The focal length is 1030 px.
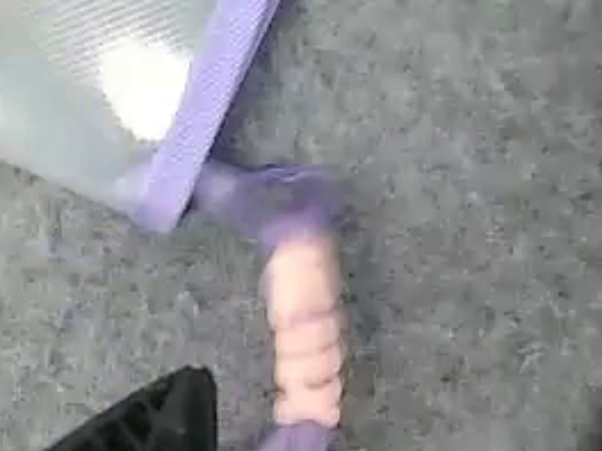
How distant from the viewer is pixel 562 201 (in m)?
0.258

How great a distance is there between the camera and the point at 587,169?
25.8 cm

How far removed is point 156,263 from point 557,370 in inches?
4.17

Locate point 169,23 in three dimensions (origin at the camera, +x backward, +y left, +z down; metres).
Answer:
(-0.247, 0.031, -0.048)

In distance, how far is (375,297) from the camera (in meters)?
0.258

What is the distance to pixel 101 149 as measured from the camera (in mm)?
249

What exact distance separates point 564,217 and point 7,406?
147 millimetres

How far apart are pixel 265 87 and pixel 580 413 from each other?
116 mm

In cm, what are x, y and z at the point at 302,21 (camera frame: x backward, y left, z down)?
(-24.9, 0.0, -4.9)

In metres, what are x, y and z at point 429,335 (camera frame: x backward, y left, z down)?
(-0.260, -0.033, 0.028)

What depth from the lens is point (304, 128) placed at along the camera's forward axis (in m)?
0.252

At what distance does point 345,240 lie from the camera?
10.08 inches

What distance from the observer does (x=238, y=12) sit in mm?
222

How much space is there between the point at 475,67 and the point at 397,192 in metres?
0.036

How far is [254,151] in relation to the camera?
252 millimetres

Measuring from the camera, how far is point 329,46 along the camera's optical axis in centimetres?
25.0

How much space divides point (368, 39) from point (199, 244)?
6.5cm

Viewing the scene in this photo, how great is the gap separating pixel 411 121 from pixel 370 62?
0.018 m
